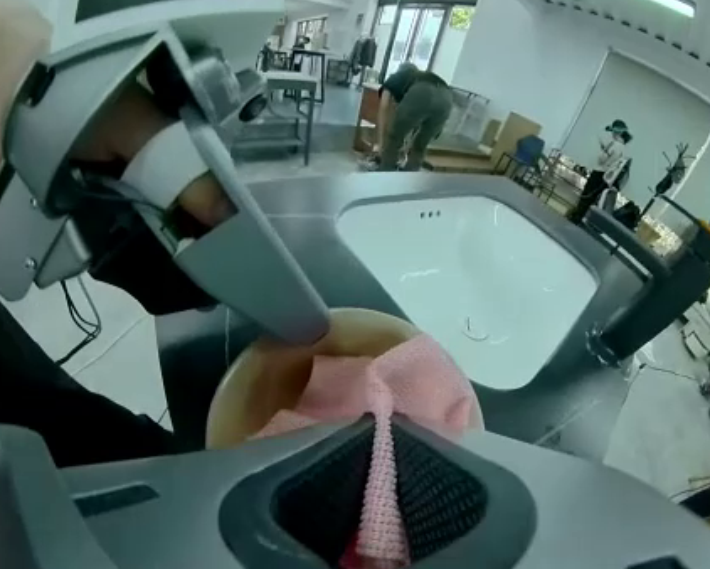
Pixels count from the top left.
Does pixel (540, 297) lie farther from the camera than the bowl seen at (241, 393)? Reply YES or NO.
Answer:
YES
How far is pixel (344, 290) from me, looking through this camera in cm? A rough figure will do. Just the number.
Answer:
22
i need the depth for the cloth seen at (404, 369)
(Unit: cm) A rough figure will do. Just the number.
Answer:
12
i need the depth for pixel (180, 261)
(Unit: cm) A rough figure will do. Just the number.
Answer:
7
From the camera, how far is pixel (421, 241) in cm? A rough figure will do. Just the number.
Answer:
44
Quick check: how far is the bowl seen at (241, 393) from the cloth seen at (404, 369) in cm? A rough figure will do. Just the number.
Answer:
8
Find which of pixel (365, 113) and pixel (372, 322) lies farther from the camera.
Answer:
pixel (365, 113)
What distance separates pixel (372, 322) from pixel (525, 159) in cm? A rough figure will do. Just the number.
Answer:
393
